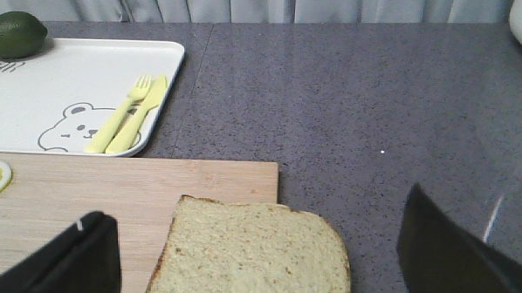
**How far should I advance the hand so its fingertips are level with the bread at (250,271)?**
15.8 cm

